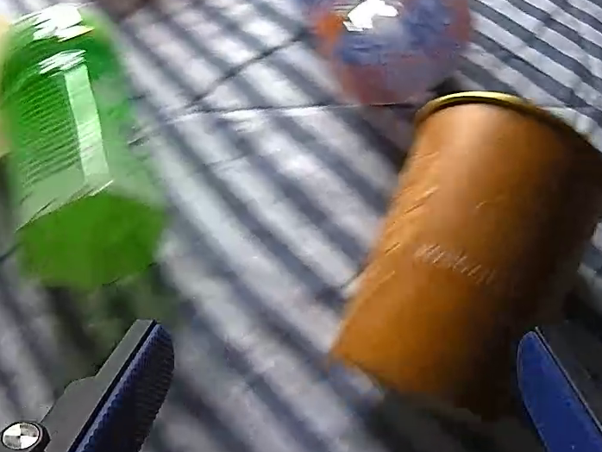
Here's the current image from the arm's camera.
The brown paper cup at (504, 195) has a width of 2.3 in.
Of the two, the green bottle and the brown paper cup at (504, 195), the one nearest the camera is the brown paper cup.
